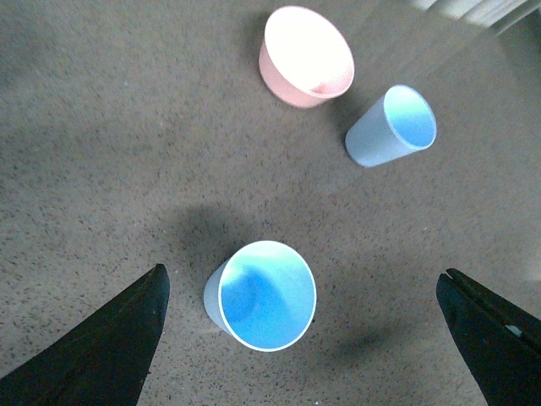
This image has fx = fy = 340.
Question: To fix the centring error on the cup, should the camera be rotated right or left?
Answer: right

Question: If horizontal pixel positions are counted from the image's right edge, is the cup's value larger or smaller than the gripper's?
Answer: smaller

